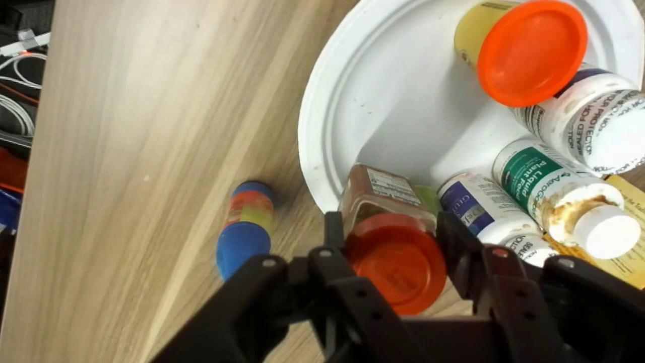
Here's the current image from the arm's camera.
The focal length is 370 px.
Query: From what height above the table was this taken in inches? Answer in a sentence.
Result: It's 9.3 inches up.
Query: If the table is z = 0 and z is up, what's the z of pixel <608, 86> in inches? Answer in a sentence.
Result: Its height is 2.6 inches.
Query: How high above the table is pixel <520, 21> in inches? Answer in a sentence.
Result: Its height is 2.2 inches.
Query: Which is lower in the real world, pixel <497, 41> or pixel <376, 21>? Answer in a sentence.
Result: It's pixel <376, 21>.
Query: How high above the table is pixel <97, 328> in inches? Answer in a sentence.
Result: Its height is 0.0 inches.
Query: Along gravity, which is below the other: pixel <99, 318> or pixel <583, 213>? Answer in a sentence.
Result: It's pixel <99, 318>.
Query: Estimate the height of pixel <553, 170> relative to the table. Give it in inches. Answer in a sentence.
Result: It's 1.8 inches up.
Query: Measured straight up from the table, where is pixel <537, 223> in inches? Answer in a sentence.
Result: It's 2.3 inches up.
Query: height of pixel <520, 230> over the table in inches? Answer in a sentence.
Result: Its height is 2.5 inches.
